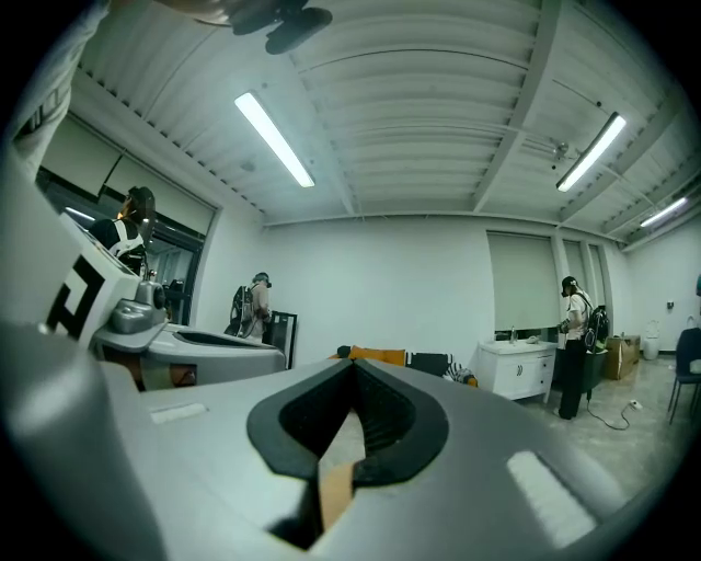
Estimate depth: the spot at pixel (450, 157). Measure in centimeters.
Somewhere near 131.6 centimeters.
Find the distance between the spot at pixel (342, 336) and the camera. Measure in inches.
Depth: 83.8 inches.
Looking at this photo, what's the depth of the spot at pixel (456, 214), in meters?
Looks like 1.935 meters.
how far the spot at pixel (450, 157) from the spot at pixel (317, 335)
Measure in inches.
They're about 105.5 inches apart.
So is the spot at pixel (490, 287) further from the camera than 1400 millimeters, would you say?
yep
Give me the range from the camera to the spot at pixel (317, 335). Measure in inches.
I'd say 87.7 inches.
